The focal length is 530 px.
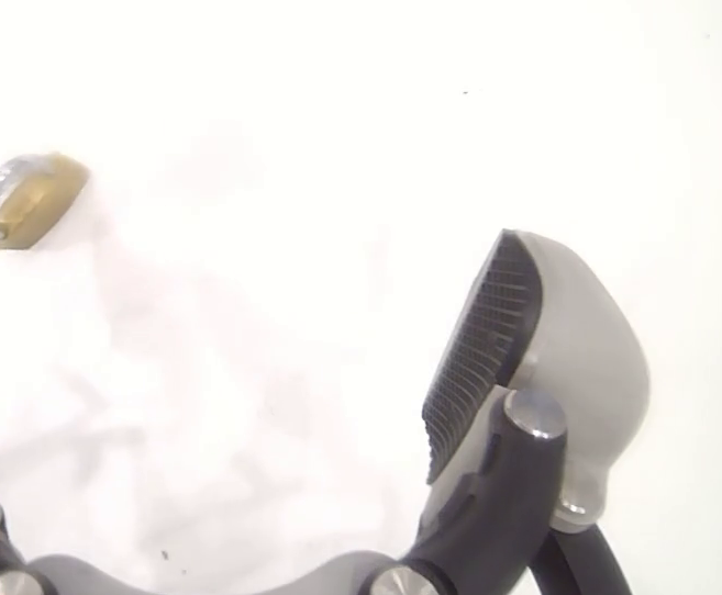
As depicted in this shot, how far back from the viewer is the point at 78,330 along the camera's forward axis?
21.2cm

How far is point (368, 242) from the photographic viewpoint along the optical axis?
0.235m

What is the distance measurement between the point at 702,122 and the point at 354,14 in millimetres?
161

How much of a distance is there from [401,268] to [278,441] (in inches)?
3.65

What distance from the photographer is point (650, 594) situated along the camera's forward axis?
278 mm

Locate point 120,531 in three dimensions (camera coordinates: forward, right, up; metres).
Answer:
(0.224, -0.105, -0.105)

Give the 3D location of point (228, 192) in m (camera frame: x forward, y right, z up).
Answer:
(0.220, -0.056, 0.045)

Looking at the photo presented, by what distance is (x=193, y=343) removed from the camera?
223mm

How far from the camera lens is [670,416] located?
271 millimetres

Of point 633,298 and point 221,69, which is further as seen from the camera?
point 633,298

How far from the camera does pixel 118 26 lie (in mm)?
203

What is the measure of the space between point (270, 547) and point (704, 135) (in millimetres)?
264

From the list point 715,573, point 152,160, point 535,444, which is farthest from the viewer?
point 715,573

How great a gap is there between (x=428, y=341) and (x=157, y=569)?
0.513 ft

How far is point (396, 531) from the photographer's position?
9.84 inches

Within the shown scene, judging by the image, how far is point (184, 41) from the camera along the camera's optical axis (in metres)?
0.210

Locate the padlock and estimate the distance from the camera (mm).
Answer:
(25, 199), 161 mm

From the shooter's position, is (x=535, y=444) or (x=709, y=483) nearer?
(x=535, y=444)
